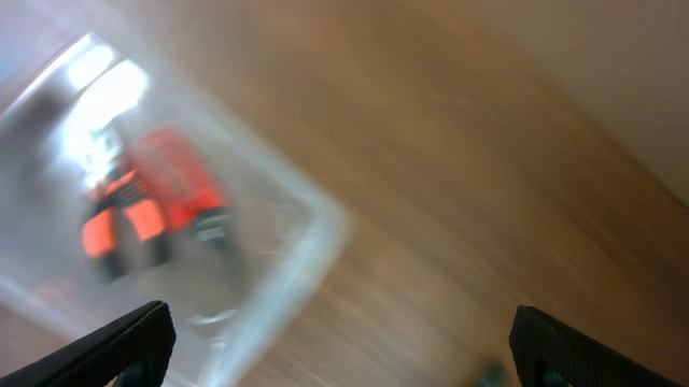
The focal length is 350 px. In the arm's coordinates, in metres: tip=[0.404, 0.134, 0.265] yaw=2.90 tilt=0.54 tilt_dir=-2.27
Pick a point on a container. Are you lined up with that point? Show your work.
Container: at (235, 300)
Spot straight below the gripper: (272, 238)
Offset right in the image ≈ -0.037 m
Offset up in the image ≈ -0.063 m
Image right, in the arm's axes = (cos(yaw), sin(yaw)) = (cos(2.90), sin(2.90)) = (-0.971, 0.239)
Image up, in the arm's axes = (-sin(yaw), cos(yaw)) = (-0.239, -0.971)
Move = offset right * image right + offset up * image up = -0.037 * (-0.971, 0.239) + (-0.063) * (-0.239, -0.971) = (0.051, 0.052) m
New position = tip + move = (0.404, 0.134) + (0.051, 0.052) = (0.455, 0.186) m
Length of the move = sqrt(0.051^2 + 0.052^2) = 0.073 m
Lined up (within 0.02 m)? 0.073 >= 0.02, so no
